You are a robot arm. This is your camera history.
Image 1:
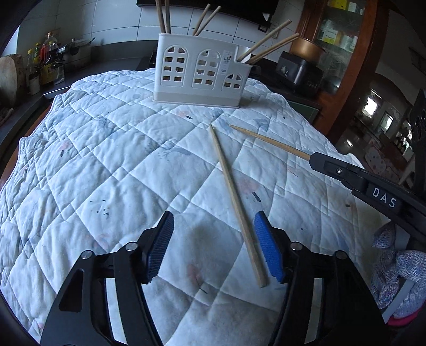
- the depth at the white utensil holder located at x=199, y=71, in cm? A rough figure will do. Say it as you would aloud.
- twenty-seven centimetres
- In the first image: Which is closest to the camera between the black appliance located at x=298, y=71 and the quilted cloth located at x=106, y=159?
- the quilted cloth
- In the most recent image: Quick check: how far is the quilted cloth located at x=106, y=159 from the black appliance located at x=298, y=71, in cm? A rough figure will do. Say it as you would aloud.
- one hundred five centimetres
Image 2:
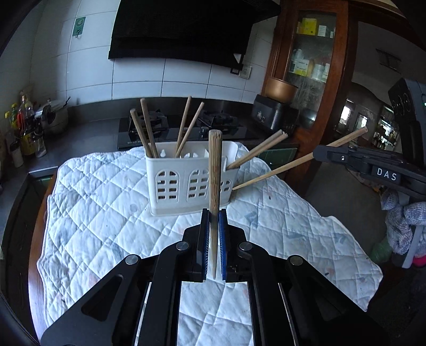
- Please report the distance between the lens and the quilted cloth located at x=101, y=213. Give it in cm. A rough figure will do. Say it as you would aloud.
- thirty centimetres
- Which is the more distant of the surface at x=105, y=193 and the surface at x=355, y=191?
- the surface at x=355, y=191
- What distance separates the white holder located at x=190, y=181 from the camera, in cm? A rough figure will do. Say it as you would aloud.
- thirty-one centimetres
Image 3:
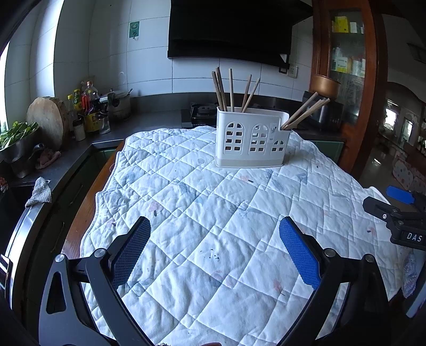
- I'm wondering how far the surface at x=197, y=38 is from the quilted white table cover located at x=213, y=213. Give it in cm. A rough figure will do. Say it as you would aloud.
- one hundred five centimetres
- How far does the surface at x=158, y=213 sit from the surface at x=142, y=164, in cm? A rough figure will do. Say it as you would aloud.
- twenty centimetres
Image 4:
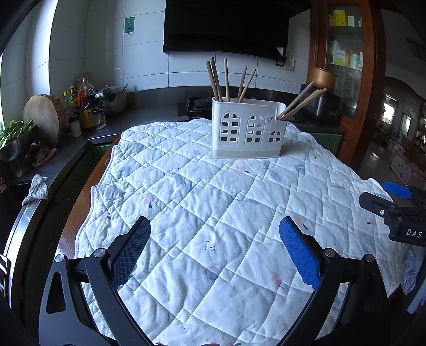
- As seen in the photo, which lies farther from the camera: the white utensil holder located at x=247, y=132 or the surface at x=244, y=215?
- the white utensil holder located at x=247, y=132
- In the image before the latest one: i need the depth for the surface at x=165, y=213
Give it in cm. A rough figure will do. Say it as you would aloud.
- twenty-eight centimetres
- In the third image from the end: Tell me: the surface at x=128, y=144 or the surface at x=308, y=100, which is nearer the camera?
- the surface at x=128, y=144
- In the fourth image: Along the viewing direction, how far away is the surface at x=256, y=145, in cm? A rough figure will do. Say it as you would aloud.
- forty centimetres
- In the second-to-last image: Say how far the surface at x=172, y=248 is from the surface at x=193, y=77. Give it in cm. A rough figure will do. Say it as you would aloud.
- one hundred eleven centimetres
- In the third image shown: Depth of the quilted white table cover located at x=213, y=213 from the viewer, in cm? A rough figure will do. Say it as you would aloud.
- twenty-nine centimetres
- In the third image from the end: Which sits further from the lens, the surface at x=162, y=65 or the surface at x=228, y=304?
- the surface at x=162, y=65
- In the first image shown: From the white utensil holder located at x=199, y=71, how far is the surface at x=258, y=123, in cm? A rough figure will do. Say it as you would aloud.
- sixteen centimetres
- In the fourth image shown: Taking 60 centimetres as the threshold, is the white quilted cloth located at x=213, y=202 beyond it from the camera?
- nope
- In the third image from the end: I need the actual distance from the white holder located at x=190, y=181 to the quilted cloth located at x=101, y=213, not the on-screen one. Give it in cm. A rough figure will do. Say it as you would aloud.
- twenty-two centimetres
